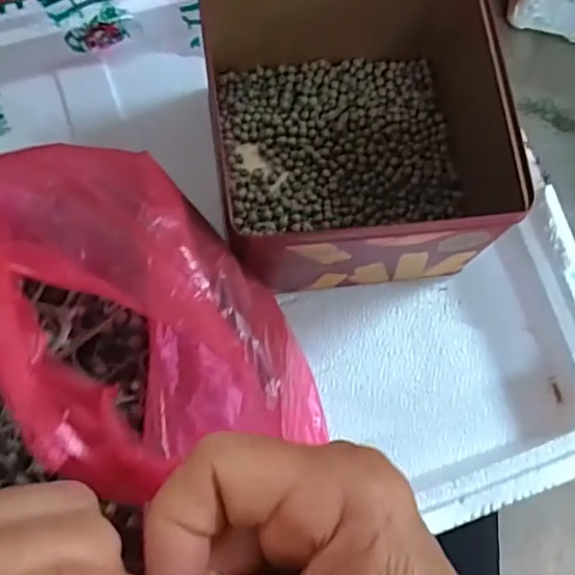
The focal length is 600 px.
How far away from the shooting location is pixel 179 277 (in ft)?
0.984

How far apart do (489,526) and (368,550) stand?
372mm

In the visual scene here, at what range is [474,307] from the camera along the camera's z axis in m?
0.477

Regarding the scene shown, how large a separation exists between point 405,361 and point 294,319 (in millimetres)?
92

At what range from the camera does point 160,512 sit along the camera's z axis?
15.1 cm

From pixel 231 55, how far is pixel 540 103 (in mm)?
780

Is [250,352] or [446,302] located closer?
[250,352]

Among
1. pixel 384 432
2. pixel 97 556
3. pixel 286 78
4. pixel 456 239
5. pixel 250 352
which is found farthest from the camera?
pixel 286 78

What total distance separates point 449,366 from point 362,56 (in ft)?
0.851

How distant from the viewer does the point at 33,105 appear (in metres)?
0.497

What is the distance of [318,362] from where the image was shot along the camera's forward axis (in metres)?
0.459

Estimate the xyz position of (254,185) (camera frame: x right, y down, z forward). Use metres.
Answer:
(-0.025, -0.078, 0.472)

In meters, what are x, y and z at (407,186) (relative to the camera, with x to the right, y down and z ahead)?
(0.093, -0.078, 0.472)

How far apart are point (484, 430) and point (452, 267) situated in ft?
0.415

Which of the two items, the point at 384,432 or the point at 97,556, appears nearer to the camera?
the point at 97,556

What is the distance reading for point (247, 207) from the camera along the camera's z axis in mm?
465

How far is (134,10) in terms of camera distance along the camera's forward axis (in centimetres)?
47.9

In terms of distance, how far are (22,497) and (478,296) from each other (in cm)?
39.7

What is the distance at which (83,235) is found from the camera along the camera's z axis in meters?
0.287

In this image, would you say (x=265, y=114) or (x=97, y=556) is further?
(x=265, y=114)

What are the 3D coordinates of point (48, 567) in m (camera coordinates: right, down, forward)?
(-0.054, 0.063, 0.133)

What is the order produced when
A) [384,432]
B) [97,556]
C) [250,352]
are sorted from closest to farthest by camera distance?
[97,556] < [250,352] < [384,432]

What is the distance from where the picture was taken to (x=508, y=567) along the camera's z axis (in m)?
0.910
